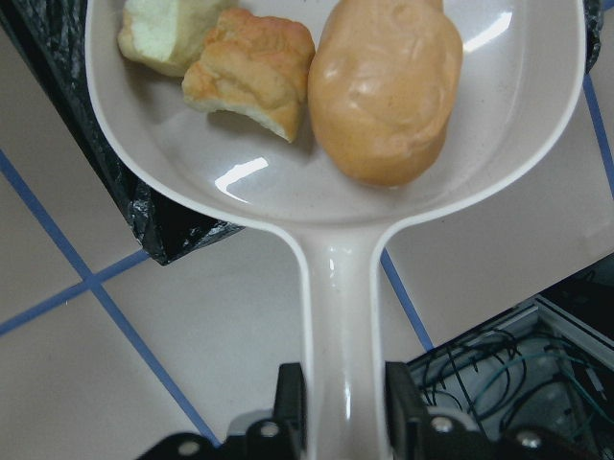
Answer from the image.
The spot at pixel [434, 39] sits 19 cm from the camera.
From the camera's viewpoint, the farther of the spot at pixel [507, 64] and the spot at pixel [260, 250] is the spot at pixel [260, 250].
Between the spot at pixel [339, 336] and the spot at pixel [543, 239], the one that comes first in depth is the spot at pixel [339, 336].
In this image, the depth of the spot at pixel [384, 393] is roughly 14 cm.
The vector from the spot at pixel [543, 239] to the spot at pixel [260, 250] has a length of 30 cm.
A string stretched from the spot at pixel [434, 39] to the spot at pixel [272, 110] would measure 8 cm.
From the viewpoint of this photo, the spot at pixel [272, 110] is 21 cm away.
